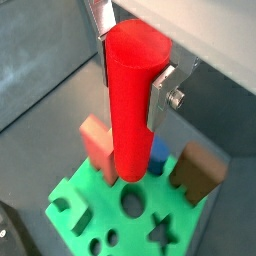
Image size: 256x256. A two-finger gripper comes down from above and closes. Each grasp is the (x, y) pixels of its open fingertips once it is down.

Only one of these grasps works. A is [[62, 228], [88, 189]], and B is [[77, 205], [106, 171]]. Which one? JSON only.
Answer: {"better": "A", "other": "finger_hits_object"}

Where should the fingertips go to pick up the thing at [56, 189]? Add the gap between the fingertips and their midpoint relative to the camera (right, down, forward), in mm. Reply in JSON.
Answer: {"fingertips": [[48, 203], [97, 216]], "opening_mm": 90, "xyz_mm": [-93, 108, 274]}

